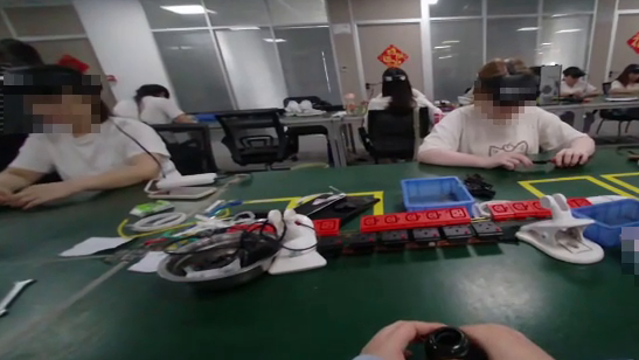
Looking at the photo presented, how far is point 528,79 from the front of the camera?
100.0 cm

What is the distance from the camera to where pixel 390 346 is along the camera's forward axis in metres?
0.315

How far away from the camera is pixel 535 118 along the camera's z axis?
112.3cm

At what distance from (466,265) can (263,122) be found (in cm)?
313.6

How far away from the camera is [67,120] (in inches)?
53.34

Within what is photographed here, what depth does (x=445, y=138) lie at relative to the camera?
1.165 meters

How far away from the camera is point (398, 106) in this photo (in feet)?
7.540

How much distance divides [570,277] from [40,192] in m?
1.411

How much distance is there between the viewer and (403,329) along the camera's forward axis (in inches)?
13.22

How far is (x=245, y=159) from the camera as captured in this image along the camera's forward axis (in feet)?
10.050

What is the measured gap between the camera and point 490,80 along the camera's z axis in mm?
1042

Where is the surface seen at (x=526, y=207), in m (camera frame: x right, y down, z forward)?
(0.367, 0.067, 0.590)

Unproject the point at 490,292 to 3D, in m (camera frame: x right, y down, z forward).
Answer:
(0.222, 0.198, 0.442)

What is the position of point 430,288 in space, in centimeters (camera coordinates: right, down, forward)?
(15.0, 19.9, 47.8)

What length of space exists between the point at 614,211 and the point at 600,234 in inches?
4.77
